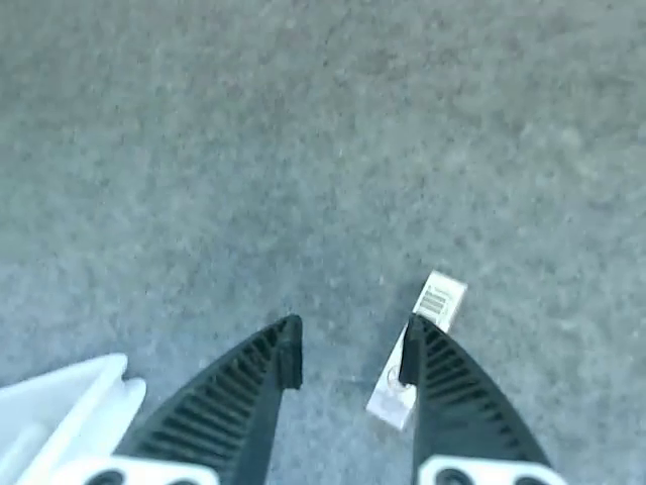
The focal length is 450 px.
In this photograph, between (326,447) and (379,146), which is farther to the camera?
(379,146)

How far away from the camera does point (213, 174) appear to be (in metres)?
0.255

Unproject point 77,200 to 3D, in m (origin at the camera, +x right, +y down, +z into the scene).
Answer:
(-0.155, -0.025, 0.274)

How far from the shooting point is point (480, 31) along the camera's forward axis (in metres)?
0.245

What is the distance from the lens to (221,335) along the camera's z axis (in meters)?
0.219

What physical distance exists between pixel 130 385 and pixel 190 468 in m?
0.163

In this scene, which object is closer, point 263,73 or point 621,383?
point 621,383

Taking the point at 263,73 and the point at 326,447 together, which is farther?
the point at 263,73

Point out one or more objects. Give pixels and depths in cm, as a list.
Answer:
- small white labelled stick [437, 297]: 19.6 cm

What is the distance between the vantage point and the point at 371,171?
231 mm

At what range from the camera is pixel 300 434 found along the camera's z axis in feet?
0.636

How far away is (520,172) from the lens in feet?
0.692

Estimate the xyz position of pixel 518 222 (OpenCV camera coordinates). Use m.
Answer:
(0.081, -0.009, 0.203)

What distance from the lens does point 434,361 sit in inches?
4.27

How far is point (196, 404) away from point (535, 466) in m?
0.064

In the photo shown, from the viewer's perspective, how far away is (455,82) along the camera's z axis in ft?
0.778

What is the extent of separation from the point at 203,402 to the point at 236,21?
0.890 ft
